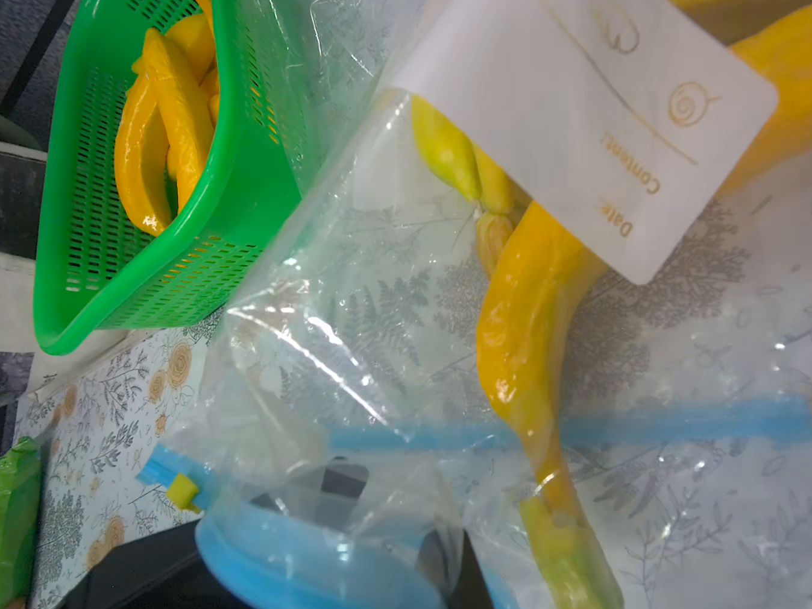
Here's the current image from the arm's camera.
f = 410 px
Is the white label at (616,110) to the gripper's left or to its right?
right
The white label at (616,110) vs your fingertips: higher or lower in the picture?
higher
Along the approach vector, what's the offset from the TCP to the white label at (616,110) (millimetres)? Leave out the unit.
41
